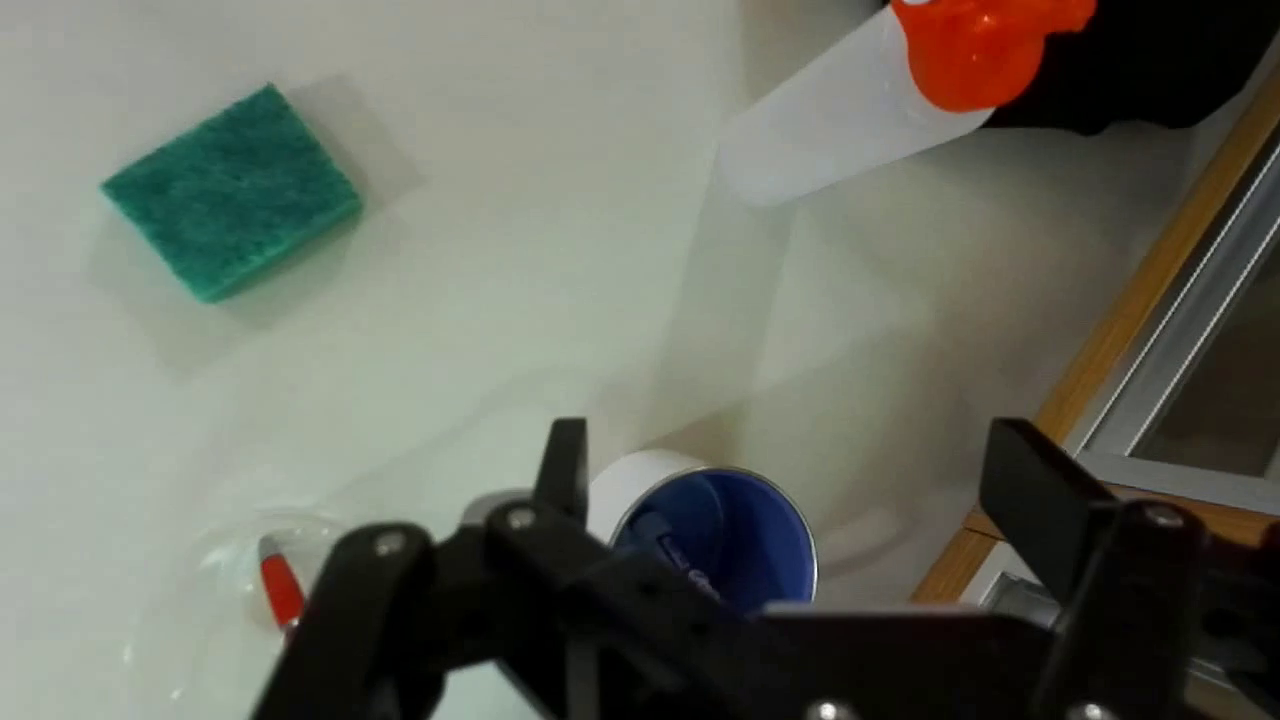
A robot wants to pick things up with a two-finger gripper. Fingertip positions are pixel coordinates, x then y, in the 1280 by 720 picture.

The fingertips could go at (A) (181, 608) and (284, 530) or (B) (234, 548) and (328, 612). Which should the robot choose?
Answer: B

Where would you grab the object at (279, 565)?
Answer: [[253, 603], [318, 546]]

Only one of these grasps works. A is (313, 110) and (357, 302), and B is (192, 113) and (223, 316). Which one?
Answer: B

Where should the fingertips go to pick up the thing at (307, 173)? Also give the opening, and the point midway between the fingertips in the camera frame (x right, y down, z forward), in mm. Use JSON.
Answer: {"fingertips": [[178, 119], [307, 275]], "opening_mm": 83, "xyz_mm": [-179, -73, 328]}

